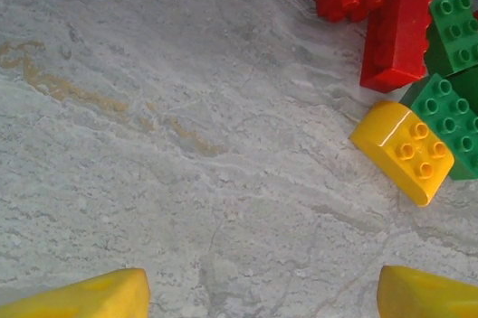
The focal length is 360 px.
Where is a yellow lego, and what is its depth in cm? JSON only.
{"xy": [392, 135], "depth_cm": 19.9}
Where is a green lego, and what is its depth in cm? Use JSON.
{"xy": [458, 49], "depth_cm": 21.9}
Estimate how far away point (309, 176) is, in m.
0.202
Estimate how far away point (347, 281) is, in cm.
20.2
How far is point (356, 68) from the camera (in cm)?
22.0
